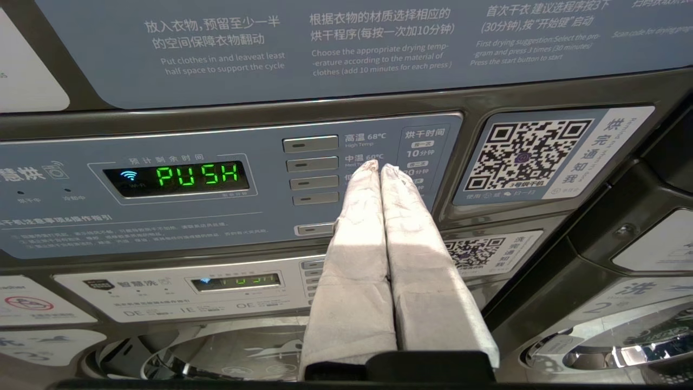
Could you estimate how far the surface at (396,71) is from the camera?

Somewhere near 0.158 m.

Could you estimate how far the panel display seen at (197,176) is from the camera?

Somewhere near 0.190 m.

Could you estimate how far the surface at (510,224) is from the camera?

Somewhere near 0.295 m.

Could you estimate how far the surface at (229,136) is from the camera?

Somewhere near 0.171 m.

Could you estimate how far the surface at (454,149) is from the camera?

Somewhere near 0.203 m.

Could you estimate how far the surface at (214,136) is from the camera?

Somewhere near 0.170 m.

